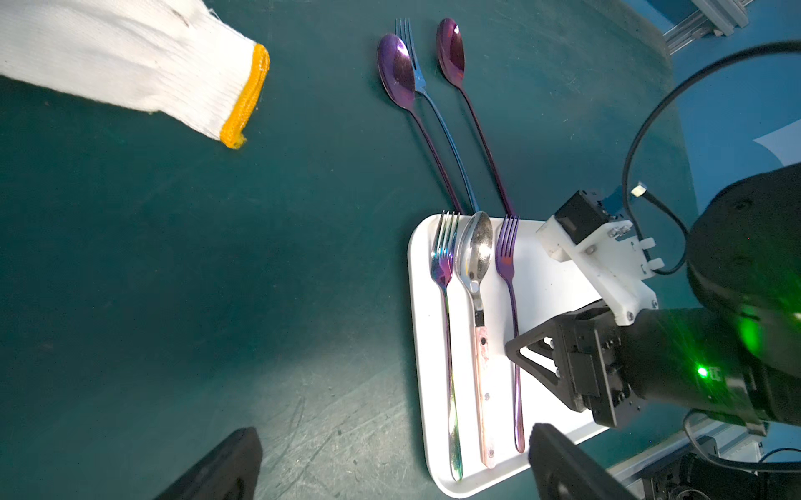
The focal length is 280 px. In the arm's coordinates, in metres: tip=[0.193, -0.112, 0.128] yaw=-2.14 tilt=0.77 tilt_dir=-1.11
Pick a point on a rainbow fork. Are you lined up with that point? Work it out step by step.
Rainbow fork: at (447, 302)
Going straight down, the gripper lands at: (322, 363)
Offset right in the picture: about 0.104 m
Offset up in the picture: about 0.042 m
Picture right, in the arm's axes = (cos(yaw), sin(yaw)) = (cos(-2.14), sin(-2.14)) = (-0.539, -0.842)
Picture up, in the arm's axes = (-sin(yaw), cos(yaw)) = (0.842, -0.539)
Move = offset right * picture right + offset up * picture up = 0.104 * (-0.539, -0.842) + 0.042 * (0.842, -0.539) = (-0.021, -0.110) m
New position = tip + move = (0.193, -0.112) + (-0.021, -0.110) = (0.172, -0.222) m
Length of the move = sqrt((-0.021)^2 + (-0.110)^2) = 0.112 m
Lined up (within 0.02 m)? 0.112 >= 0.02, so no
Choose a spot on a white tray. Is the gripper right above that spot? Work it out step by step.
White tray: at (550, 277)
Going straight down, the gripper lands at: (322, 363)
Offset right in the picture: about 0.248 m
Offset up in the picture: about 0.069 m
Picture right, in the arm's axes = (cos(yaw), sin(yaw)) = (cos(-2.14), sin(-2.14)) = (-0.539, -0.842)
Picture up, in the arm's axes = (-sin(yaw), cos(yaw)) = (0.842, -0.539)
Move = offset right * picture right + offset up * picture up = 0.248 * (-0.539, -0.842) + 0.069 * (0.842, -0.539) = (-0.076, -0.246) m
New position = tip + move = (0.193, -0.112) + (-0.076, -0.246) = (0.117, -0.358) m
Length of the move = sqrt((-0.076)^2 + (-0.246)^2) = 0.257 m
Lined up (within 0.02 m)? 0.257 >= 0.02, so no
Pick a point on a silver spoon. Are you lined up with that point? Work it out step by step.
Silver spoon: at (476, 255)
Going straight down, the gripper lands at: (322, 363)
Offset right in the picture: about 0.126 m
Offset up in the picture: about 0.080 m
Picture right, in the arm's axes = (cos(yaw), sin(yaw)) = (cos(-2.14), sin(-2.14)) = (-0.539, -0.842)
Picture up, in the arm's axes = (-sin(yaw), cos(yaw)) = (0.842, -0.539)
Move = offset right * picture right + offset up * picture up = 0.126 * (-0.539, -0.842) + 0.080 * (0.842, -0.539) = (-0.001, -0.149) m
New position = tip + move = (0.193, -0.112) + (-0.001, -0.149) = (0.192, -0.261) m
Length of the move = sqrt((-0.001)^2 + (-0.149)^2) = 0.149 m
Lined up (within 0.02 m)? 0.149 >= 0.02, so no
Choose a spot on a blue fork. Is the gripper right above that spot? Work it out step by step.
Blue fork: at (416, 73)
Going straight down, the gripper lands at: (322, 363)
Offset right in the picture: about 0.076 m
Offset up in the picture: about 0.243 m
Picture right, in the arm's axes = (cos(yaw), sin(yaw)) = (cos(-2.14), sin(-2.14)) = (-0.539, -0.842)
Picture up, in the arm's axes = (-sin(yaw), cos(yaw)) = (0.842, -0.539)
Move = offset right * picture right + offset up * picture up = 0.076 * (-0.539, -0.842) + 0.243 * (0.842, -0.539) = (0.164, -0.195) m
New position = tip + move = (0.193, -0.112) + (0.164, -0.195) = (0.357, -0.307) m
Length of the move = sqrt(0.164^2 + (-0.195)^2) = 0.255 m
Lined up (within 0.02 m)? 0.255 >= 0.02, so no
